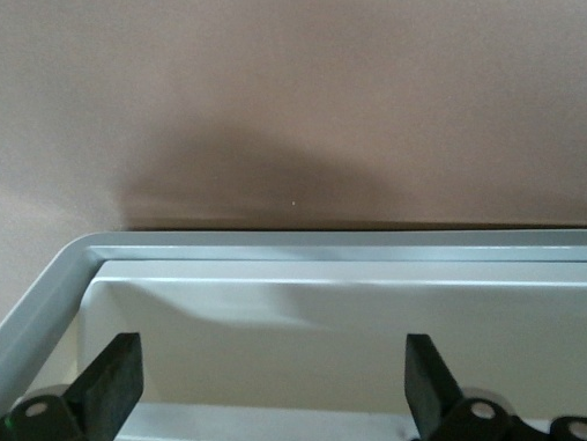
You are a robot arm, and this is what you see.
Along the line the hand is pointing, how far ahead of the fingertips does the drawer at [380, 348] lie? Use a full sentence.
Only counting the approach direction, the drawer at [380, 348] is forward of the fingertip plane by 1.5 inches.
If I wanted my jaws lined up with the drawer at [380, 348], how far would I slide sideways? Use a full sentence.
The lateral offset of the drawer at [380, 348] from the gripper fingertips is 1.8 inches to the right.
